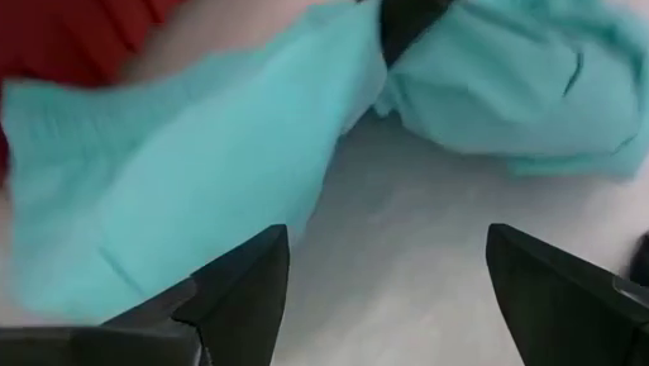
How far is the cloth @ (x=195, y=183) from me, looking through this camera?
(A) 7.9 centimeters
(B) 29.1 centimeters
(C) 4.1 centimeters
(D) 15.2 centimeters
D
Is the gap between the camera and pixel (x=525, y=361) smaller than 5 centimeters?
(A) No
(B) Yes
A
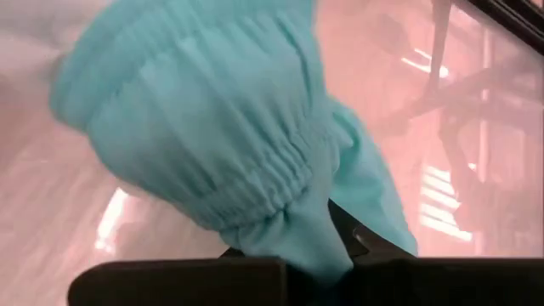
How far is pixel (x=127, y=218) from me, looking through this camera?
(A) 22.0 centimeters
(B) 31.1 centimeters
(C) 15.5 centimeters
(D) 44.1 centimeters
A
Is the gap between the camera and pixel (x=389, y=154) smaller than 20 centimeters?
(A) No
(B) Yes
A
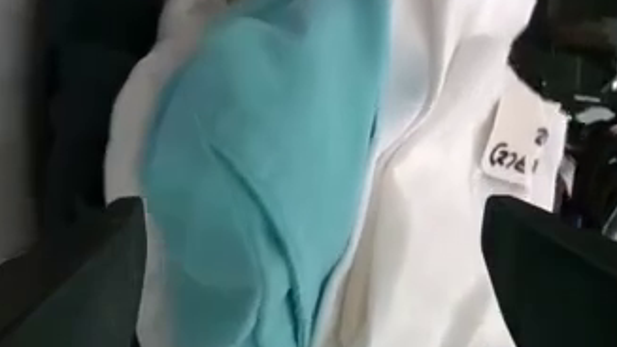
How far is the white tag @ (x=517, y=140) from me, looking through this camera?
(A) 27.7 centimeters
(B) 16.2 centimeters
A
Is the gap between the camera and pixel (x=385, y=264) smaller than 9 centimeters?
(A) No
(B) Yes
A
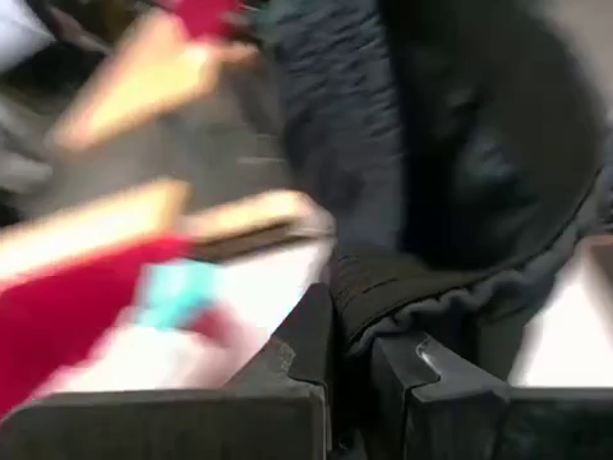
How far is pixel (x=224, y=220) from me, looking through this camera?
(A) 106.3 centimeters
(B) 322.7 centimeters
(C) 222.9 centimeters
(D) 153.9 centimeters
A
Is the gap between the camera and pixel (x=344, y=304) smaller than 6 centimeters?
(A) No
(B) Yes
A
